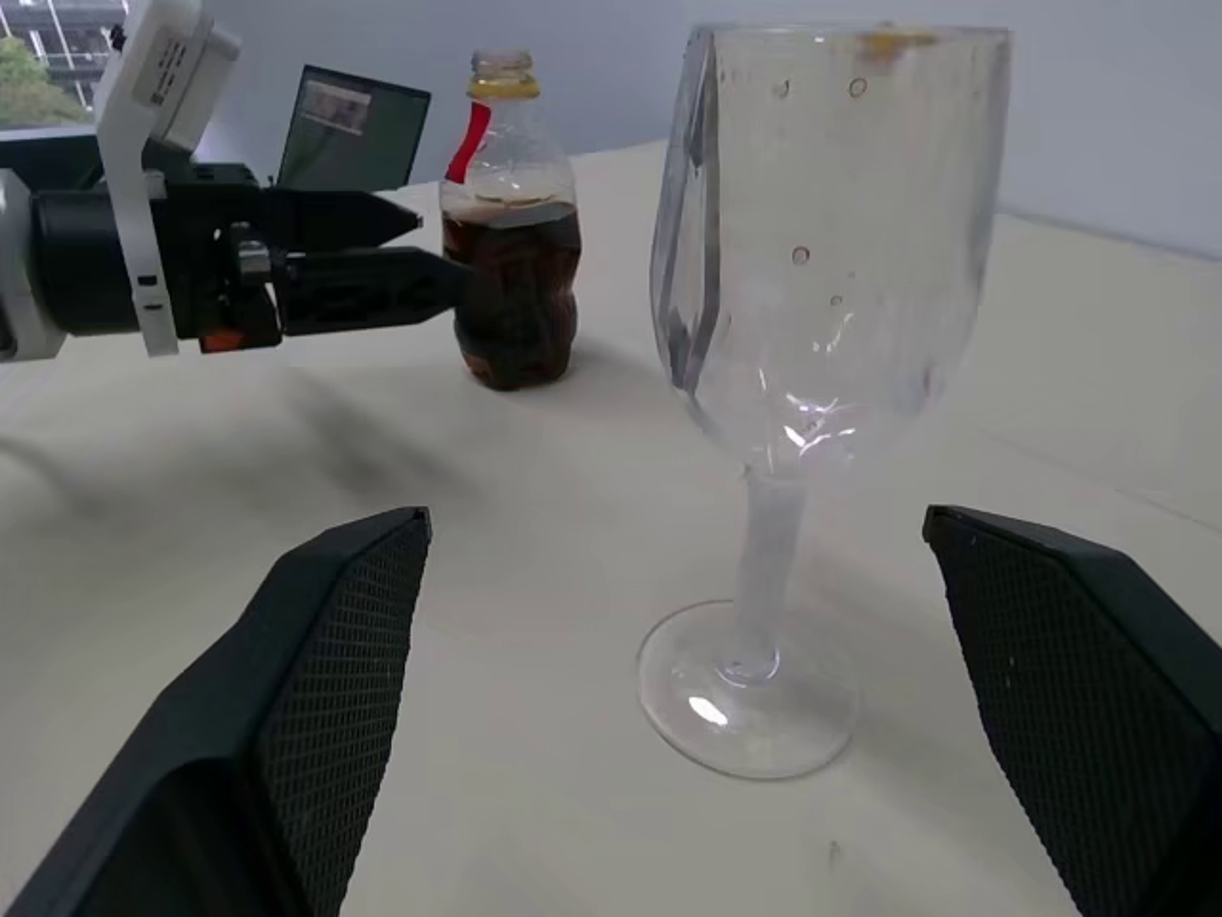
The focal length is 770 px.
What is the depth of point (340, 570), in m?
0.074
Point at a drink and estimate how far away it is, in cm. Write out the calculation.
Location: (516, 325)
Endpoints: (509, 208), (526, 384)
Size in pixels = √((526 − 509)² + (384 − 208)²) = 177 px
Actual size ≈ 9.4 cm
Depth = focal length × actual size / size in pixels = 770 × 9.4 / 177 = 40.9 cm
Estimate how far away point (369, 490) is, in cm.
33.8
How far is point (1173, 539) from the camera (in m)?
0.312
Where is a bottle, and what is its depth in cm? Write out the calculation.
Location: (510, 224)
Endpoints: (491, 52), (528, 385)
Size in pixels = √((528 − 491)² + (385 − 52)²) = 335 px
Actual size ≈ 16.0 cm
Depth = focal length × actual size / size in pixels = 770 × 16.0 / 335 = 36.8 cm
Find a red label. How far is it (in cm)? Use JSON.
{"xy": [482, 113], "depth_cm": 35.2}
